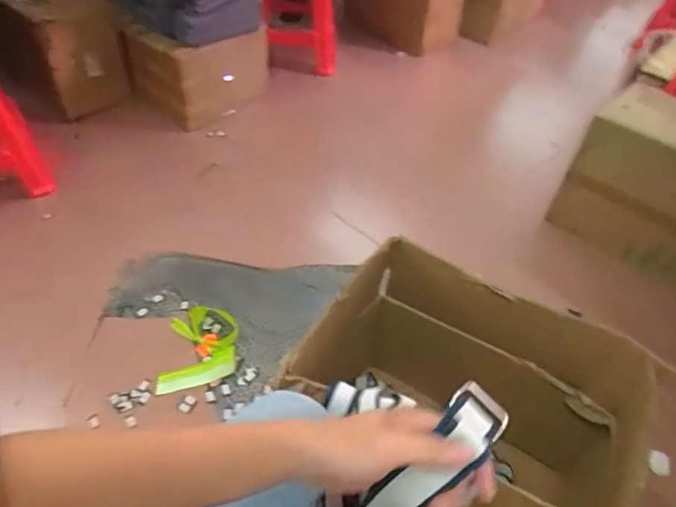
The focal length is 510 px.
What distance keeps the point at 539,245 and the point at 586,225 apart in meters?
0.16

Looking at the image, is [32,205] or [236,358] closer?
[236,358]

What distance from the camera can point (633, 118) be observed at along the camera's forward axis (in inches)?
58.04

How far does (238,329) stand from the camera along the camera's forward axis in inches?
54.51

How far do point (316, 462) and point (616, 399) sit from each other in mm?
731

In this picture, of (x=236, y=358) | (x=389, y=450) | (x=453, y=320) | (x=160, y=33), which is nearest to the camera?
(x=389, y=450)

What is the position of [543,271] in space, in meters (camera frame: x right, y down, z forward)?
(0.683, 0.058, 1.699)

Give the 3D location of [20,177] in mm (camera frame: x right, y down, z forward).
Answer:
(-982, -234, 1583)

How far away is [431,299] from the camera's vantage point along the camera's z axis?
3.373 feet

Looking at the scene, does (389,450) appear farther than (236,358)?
No

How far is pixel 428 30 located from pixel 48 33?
5.653ft

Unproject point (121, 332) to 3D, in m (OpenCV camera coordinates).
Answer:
(-0.600, 0.218, 1.415)

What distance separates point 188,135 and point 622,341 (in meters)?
1.64

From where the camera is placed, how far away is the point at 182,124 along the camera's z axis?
1.96m

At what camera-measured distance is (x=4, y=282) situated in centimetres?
171.7

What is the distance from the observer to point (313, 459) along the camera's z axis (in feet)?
1.27

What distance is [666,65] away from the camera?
213.4 cm

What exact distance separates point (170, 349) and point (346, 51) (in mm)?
1711

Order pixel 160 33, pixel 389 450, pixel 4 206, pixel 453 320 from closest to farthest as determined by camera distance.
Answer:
pixel 389 450 < pixel 453 320 < pixel 4 206 < pixel 160 33

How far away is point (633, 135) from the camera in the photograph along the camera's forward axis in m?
1.49

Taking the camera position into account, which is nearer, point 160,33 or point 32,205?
point 32,205

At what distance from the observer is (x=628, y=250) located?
64.34 inches

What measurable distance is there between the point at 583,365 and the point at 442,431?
0.64 metres
